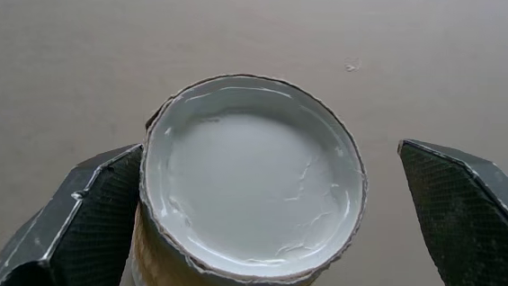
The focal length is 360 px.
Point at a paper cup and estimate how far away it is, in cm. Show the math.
Position in the image: (254, 182)
Edges: (140, 194), (361, 214)
Size in the image = sqrt((361 - 140)**2 + (214 - 194)**2) = 222 px
Real size ~ 5.4 cm
Distance = focal length * real size / size in the image = 360 * 5.4 / 222 = 8.8 cm
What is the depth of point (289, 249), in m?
0.083
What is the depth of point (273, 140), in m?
0.095
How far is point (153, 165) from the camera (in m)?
0.084
